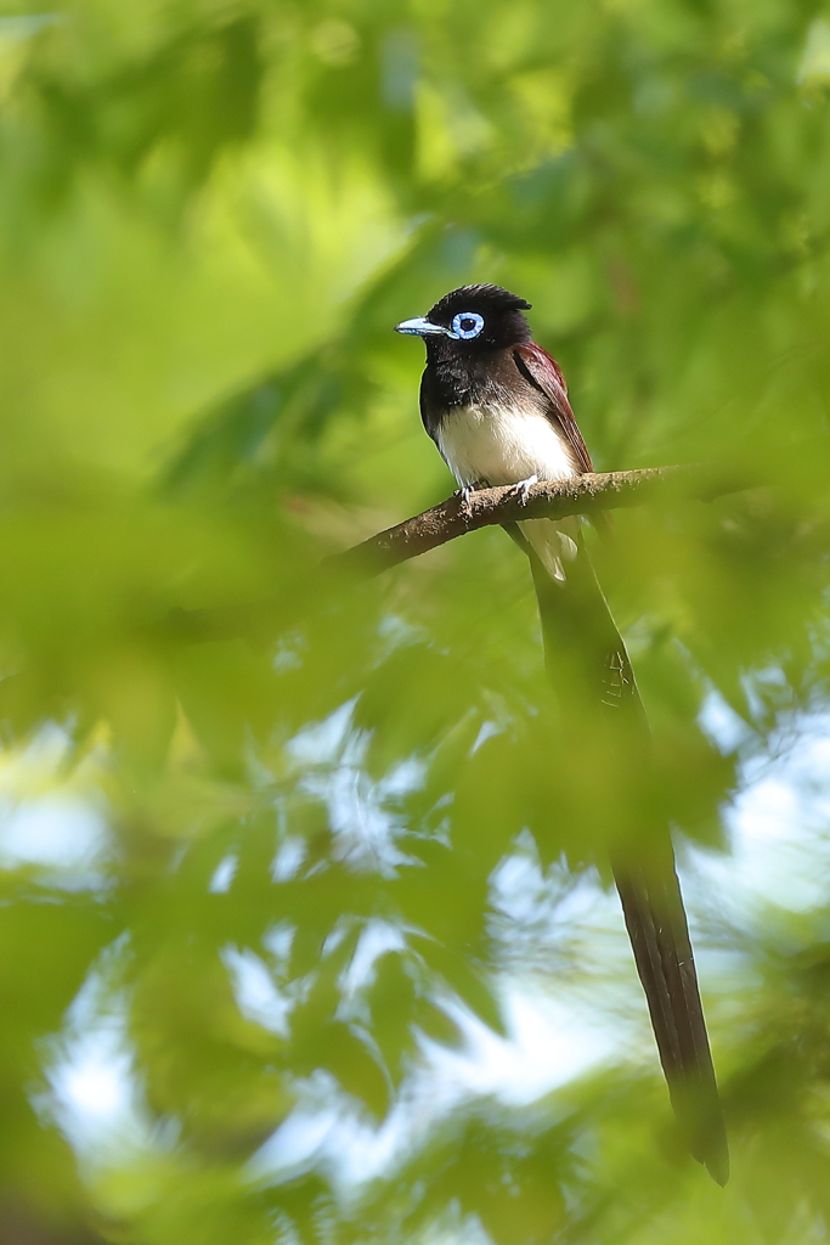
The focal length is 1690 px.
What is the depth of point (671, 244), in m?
0.765
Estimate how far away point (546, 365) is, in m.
0.844
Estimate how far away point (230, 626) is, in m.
0.470
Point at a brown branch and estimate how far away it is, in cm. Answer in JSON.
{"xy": [534, 508], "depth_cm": 62.0}
